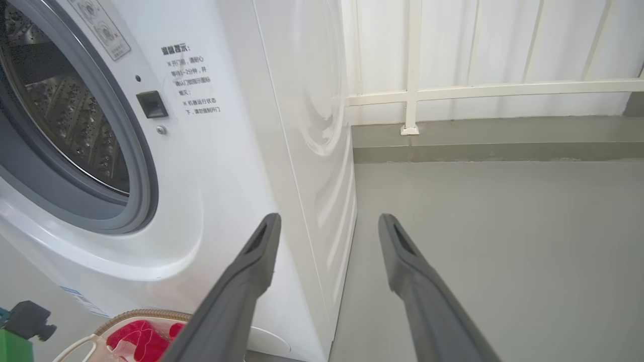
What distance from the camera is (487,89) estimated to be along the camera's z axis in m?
0.952

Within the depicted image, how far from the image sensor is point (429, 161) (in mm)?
1003

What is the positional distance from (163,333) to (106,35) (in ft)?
1.490

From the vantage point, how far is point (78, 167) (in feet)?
1.404

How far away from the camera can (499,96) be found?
37.77 inches

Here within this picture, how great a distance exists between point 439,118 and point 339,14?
856 mm

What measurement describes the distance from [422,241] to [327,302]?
37.7 centimetres

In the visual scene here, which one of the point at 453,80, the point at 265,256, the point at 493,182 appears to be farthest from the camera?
the point at 453,80

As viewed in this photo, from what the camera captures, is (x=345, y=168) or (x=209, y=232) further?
(x=345, y=168)

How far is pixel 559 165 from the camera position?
0.859m

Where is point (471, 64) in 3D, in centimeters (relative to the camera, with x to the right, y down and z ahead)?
(60.6, -54.7, 96.5)

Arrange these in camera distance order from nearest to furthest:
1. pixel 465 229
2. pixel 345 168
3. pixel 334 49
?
1. pixel 334 49
2. pixel 345 168
3. pixel 465 229

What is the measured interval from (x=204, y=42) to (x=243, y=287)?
0.162 metres

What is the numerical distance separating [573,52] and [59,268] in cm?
166.3

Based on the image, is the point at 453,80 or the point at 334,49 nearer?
the point at 334,49

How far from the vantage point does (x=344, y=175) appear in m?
0.572

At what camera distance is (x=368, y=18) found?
995 mm

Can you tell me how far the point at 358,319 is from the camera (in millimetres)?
520

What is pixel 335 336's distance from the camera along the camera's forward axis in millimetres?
494

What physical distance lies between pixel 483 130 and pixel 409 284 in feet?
3.844

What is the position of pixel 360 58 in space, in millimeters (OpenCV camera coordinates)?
(177, -628, 1074)

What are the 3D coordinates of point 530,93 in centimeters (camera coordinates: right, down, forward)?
(81.1, -41.4, 91.5)

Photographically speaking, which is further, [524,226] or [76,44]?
[524,226]
